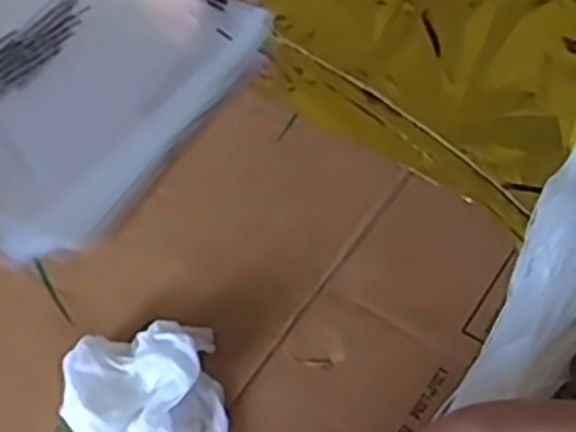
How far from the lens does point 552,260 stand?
45.3cm

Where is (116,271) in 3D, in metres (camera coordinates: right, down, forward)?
(-0.090, 0.030, 0.488)

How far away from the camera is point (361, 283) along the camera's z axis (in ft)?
1.560

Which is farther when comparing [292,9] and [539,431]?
[292,9]

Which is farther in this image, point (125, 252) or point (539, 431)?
point (125, 252)

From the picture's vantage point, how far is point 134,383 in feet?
1.429

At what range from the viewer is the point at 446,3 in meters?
0.593

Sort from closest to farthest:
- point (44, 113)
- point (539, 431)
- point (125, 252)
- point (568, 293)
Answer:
point (539, 431) → point (568, 293) → point (125, 252) → point (44, 113)

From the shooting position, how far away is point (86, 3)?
61.0cm

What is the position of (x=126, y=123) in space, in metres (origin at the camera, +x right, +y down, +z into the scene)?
(-0.097, -0.056, 0.553)

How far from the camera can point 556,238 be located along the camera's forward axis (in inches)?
18.12

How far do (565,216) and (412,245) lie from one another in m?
0.086

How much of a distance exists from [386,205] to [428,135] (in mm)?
55

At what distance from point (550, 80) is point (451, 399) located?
0.233 metres

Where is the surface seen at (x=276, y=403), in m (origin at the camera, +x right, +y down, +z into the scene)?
(-0.005, 0.092, 0.437)

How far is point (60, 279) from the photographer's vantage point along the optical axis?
1.605 feet

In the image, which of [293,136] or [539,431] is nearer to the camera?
[539,431]

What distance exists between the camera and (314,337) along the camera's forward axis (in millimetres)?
458

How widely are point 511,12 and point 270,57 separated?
166 millimetres

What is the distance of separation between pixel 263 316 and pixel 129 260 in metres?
0.082

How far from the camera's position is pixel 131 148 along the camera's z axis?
0.543 meters

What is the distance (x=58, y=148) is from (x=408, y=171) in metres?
0.207

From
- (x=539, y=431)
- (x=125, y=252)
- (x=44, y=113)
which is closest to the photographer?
(x=539, y=431)
